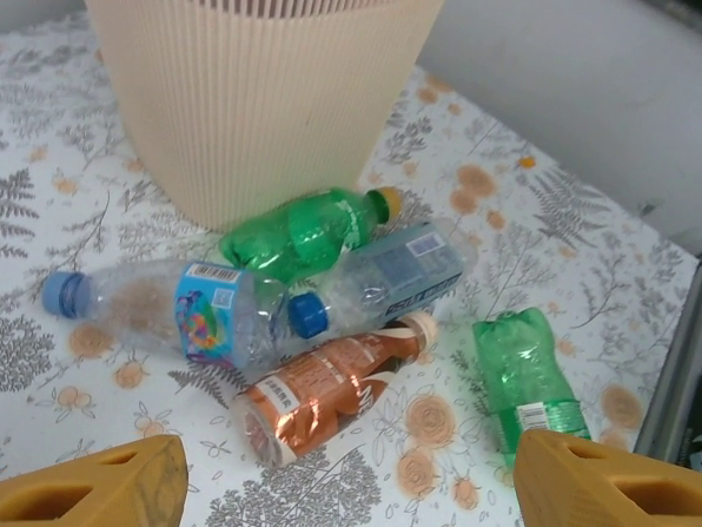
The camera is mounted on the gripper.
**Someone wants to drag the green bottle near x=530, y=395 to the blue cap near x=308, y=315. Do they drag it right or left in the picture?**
left

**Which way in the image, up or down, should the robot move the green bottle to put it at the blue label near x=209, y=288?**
up

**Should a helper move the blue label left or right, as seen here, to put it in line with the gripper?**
right

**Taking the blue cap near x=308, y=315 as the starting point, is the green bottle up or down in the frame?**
down

